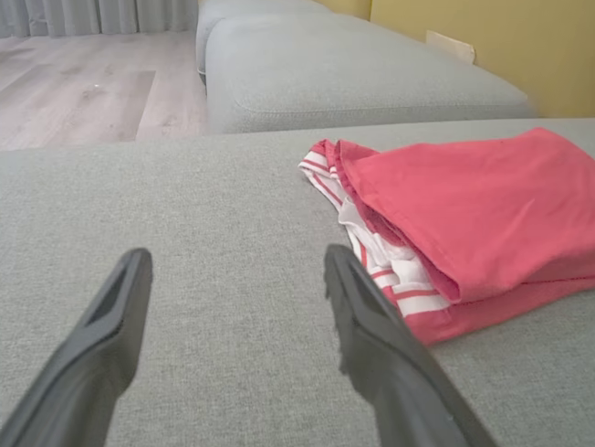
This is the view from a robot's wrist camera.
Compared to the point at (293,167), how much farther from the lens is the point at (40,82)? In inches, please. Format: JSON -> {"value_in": 66.7}
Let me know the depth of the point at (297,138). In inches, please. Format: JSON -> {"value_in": 19.7}
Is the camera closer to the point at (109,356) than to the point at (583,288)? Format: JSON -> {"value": true}
